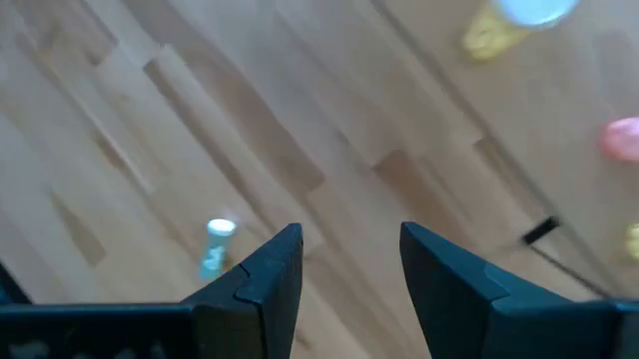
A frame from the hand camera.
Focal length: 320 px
Q: Where is the white cap @ <221, 227> left-right relative to the gripper fingers, and how far? (Unit: millimeters)
A: 127 millimeters to the left.
Q: How far off is the white cap @ <221, 227> from whoever took this picture? (Unit: millimeters)
A: 358 millimeters.
